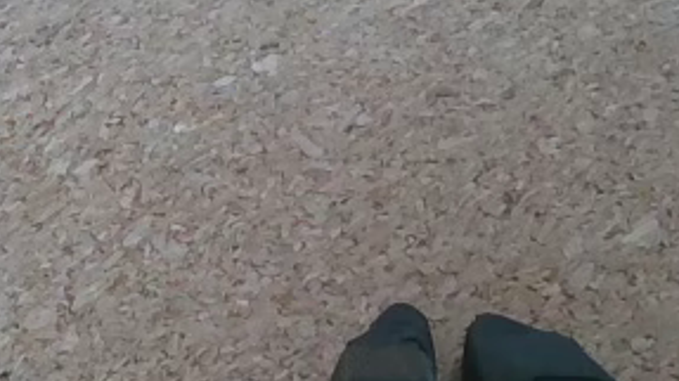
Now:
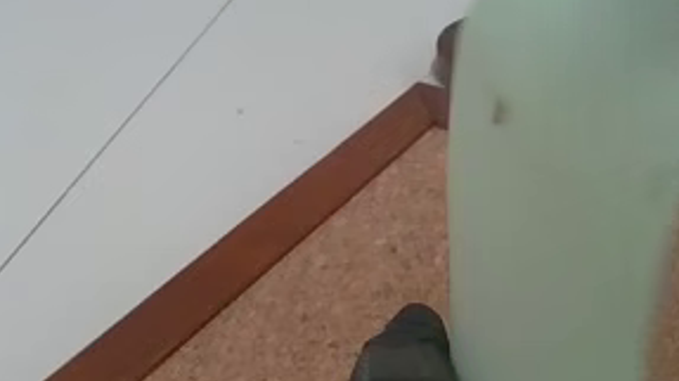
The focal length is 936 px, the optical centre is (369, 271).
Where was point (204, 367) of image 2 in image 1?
out of view
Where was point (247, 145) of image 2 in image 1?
out of view
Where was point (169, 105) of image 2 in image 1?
out of view
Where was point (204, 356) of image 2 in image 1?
out of view
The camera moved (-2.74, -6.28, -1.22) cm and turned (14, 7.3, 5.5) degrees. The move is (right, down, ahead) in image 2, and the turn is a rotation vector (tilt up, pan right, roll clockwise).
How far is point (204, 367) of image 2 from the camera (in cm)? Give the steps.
Same point in image 1: out of view, so can't triangulate
Depth ≈ 20.9 cm
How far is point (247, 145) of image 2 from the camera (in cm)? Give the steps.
Same point in image 1: out of view, so can't triangulate
Depth ≈ 29.8 cm
